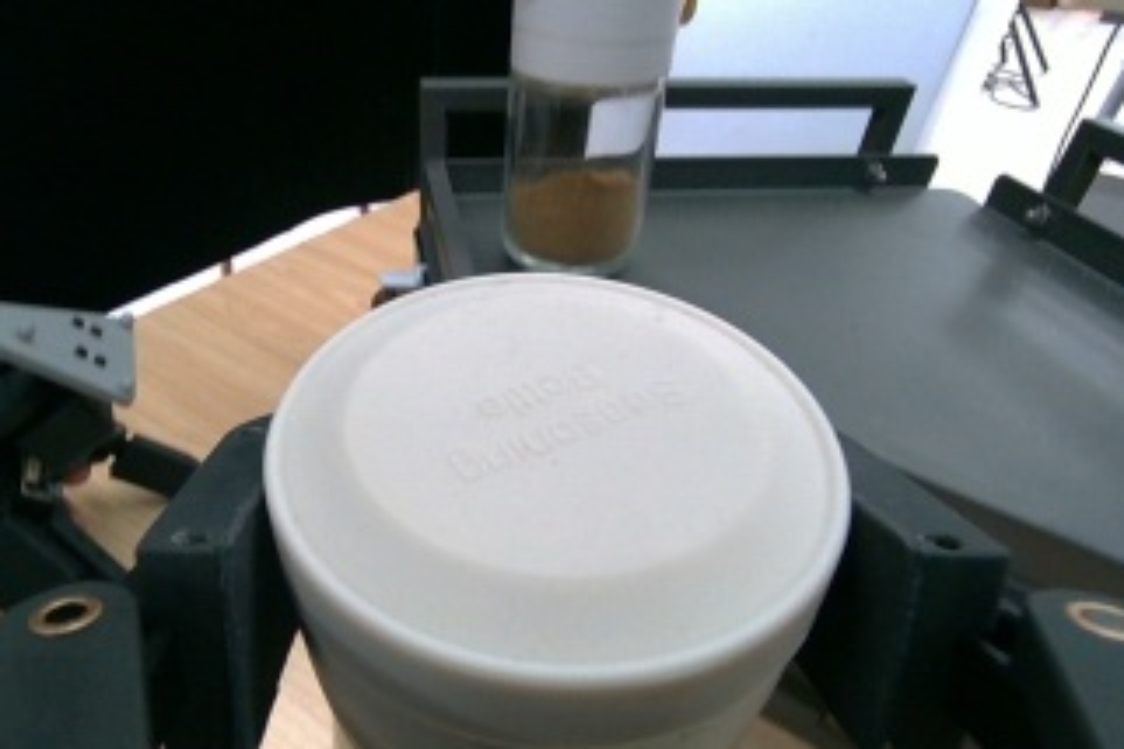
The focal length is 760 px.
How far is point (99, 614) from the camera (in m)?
0.07
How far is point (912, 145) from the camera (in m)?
1.62
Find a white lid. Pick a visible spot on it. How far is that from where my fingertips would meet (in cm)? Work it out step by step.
Where the fingertips would meet: pixel (521, 479), depth ≈ 11.2 cm
White lid: pixel (590, 43), depth ≈ 24.7 cm
Ahead = object depth − fingertip depth = 24.7 − 11.2 = 13.5 cm
Right of the fingertips ≈ 3.4 cm
Down from the fingertips ≈ -13.2 cm
Straight-line distance = √(ahead² + right² + down²) = √(13.5² + 3.4² + (-13.2)²) = 19.2 cm
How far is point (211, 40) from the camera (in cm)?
120.9
